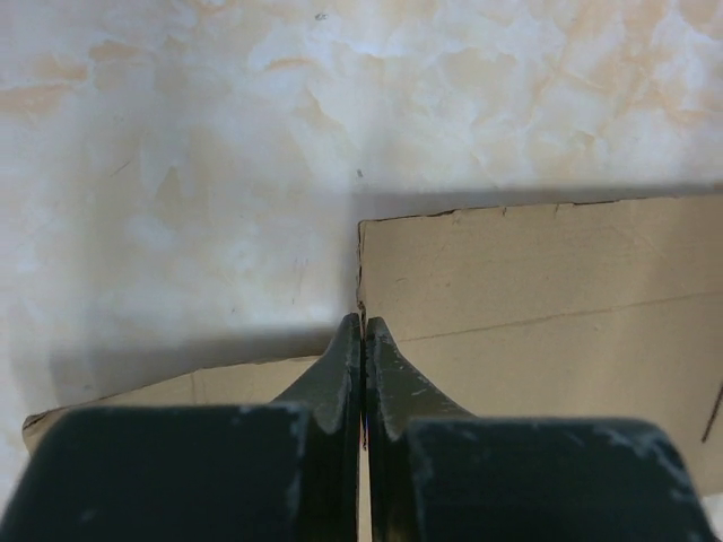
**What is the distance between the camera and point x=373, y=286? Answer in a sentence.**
Relative to the camera, point x=373, y=286 sits at a depth of 20.0 centimeters.

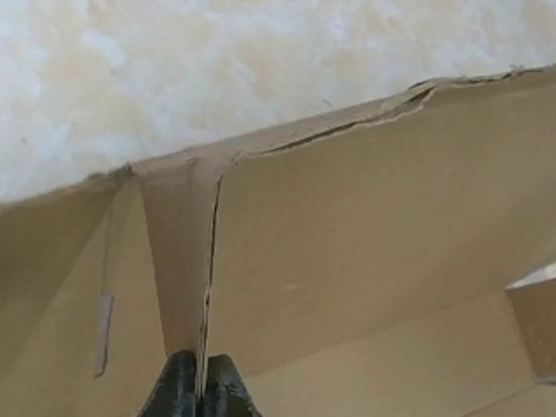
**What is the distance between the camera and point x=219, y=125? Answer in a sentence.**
Relative to the camera, point x=219, y=125 sits at a depth of 38.3 centimeters.

